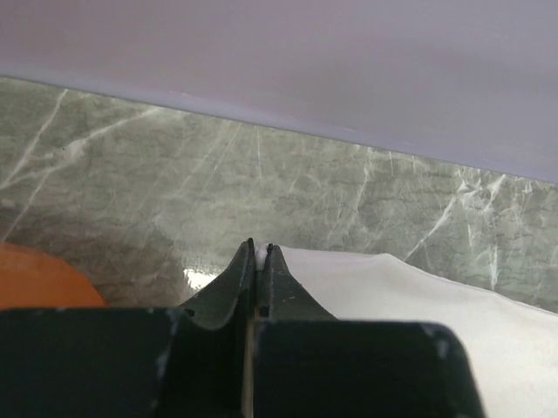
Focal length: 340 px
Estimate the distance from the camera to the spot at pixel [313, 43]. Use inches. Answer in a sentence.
From the viewpoint of this photo, the spot at pixel [313, 43] is 10.2 in away.
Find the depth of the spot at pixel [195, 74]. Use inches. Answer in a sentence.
From the viewpoint of this photo, the spot at pixel [195, 74] is 9.8 in away.
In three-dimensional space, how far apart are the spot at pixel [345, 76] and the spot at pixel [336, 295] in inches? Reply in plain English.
Straight-line distance, the spot at pixel [345, 76] to the spot at pixel [336, 295]: 6.4 in.
